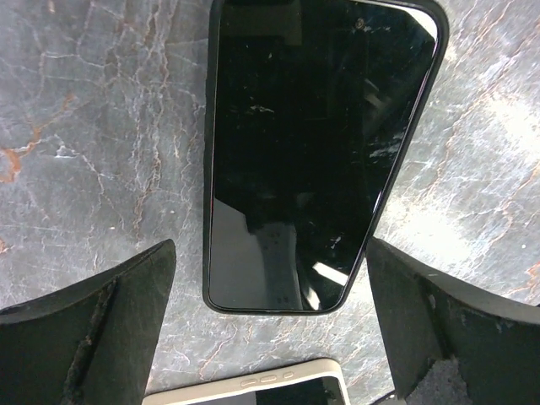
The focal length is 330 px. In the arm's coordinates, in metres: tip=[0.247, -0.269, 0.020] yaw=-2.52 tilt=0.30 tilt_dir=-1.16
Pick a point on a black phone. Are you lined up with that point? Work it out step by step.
Black phone: at (312, 152)
Spot straight below the gripper: (271, 245)
Error right in the picture ≈ 0.017 m
Error up in the picture ≈ 0.046 m
Picture right, in the arm's axes = (cos(yaw), sin(yaw)) = (cos(-2.52), sin(-2.52)) = (-0.813, -0.582)
Picture up, in the arm's axes = (-sin(yaw), cos(yaw)) = (0.582, -0.813)
Move = error right * picture right + error up * picture up = 0.017 * (-0.813, -0.582) + 0.046 * (0.582, -0.813) = (0.013, -0.047) m
New position = tip + move = (0.247, -0.269) + (0.013, -0.047) = (0.260, -0.316) m
Length of the move = sqrt(0.013^2 + (-0.047)^2) = 0.049 m
Lined up (within 0.02 m)? 0.049 >= 0.02, so no
